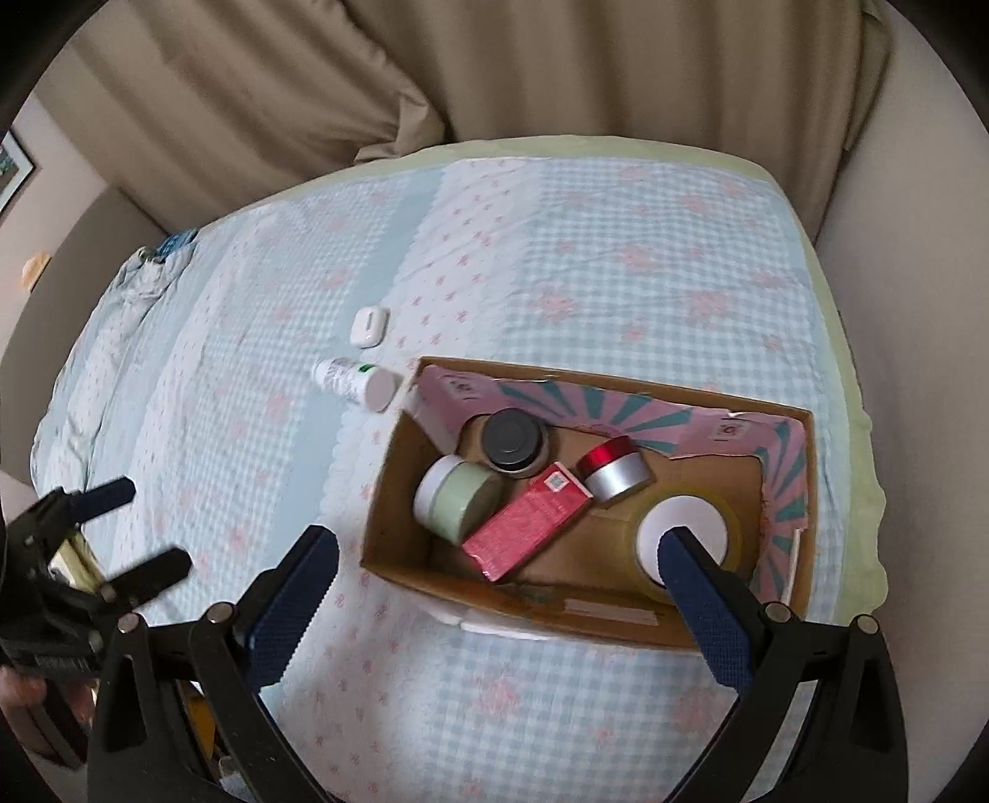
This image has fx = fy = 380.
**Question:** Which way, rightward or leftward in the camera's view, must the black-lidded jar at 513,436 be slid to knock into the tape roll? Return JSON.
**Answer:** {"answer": "rightward"}

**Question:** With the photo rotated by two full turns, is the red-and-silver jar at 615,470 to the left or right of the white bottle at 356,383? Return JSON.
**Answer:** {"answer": "right"}

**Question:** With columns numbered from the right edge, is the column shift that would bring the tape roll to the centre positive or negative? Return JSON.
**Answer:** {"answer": "positive"}

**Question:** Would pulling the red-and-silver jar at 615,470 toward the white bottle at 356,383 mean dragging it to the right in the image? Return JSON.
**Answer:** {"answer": "no"}

